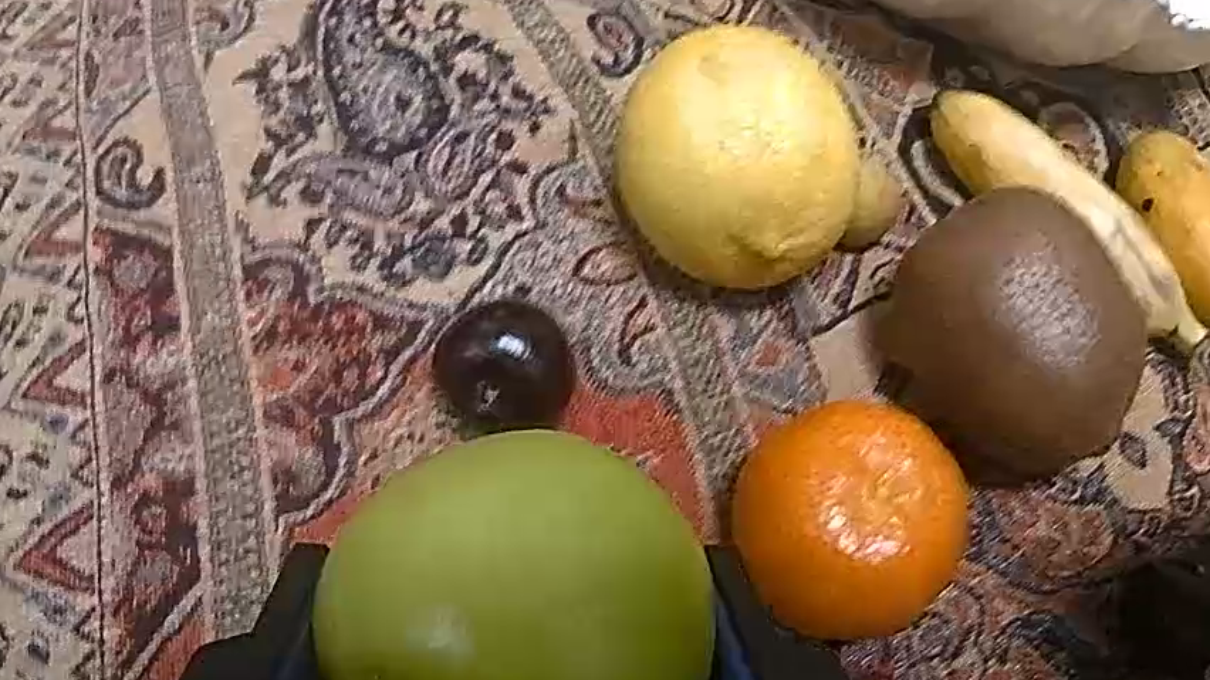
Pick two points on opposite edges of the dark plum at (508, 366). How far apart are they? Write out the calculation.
True size ≈ 2.8 cm
Opposite edges: (431, 373), (575, 360)
Size in pixels = √((575 - 431)² + (373 - 360)²) = 145 px
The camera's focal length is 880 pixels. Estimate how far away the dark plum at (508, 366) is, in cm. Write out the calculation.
Distance from the camera = focal length × true size / size in pixels = 880 × 2.8 / 145 = 17.0 cm
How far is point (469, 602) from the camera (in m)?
0.088
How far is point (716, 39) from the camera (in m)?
0.177
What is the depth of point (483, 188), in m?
0.212
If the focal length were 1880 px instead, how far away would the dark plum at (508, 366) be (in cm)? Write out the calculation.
Distance from the camera = focal length × true size / size in pixels = 1880 × 2.8 / 145 = 36.3 cm
